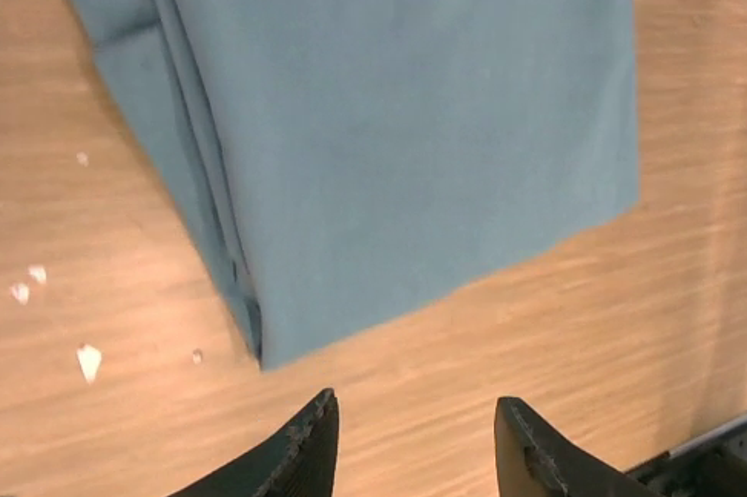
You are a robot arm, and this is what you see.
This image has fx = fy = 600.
Question: is it lined up with the cloth near 373,131 within 3 cm or not
Reply YES or NO.
Answer: NO.

Question: How far must the end effector move forward until its tips are level with the cloth near 373,131 (cm)? Reply in plain English.
Answer: I'd say 17.7 cm.

